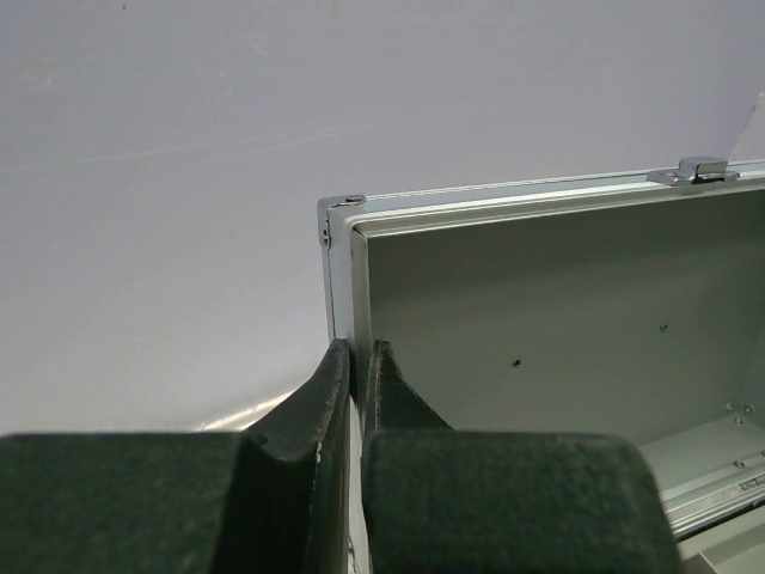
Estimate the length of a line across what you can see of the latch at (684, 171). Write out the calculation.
Physical span ≈ 2.6 cm
Opposite edges: (648, 175), (727, 167)
Apparent span = √((727 − 648)² + (175 − 167)²) = 79 px
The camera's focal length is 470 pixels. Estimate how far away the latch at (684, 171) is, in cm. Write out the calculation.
Depth = focal length × physical span ÷ apparent span = 470 × 2.6 ÷ 79 = 15.5 cm
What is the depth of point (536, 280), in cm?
18.7
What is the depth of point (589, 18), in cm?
40.3
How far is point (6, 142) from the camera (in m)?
0.227
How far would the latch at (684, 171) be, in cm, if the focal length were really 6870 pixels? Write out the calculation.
Depth = focal length × physical span ÷ apparent span = 6870 × 2.6 ÷ 79 = 226.1 cm
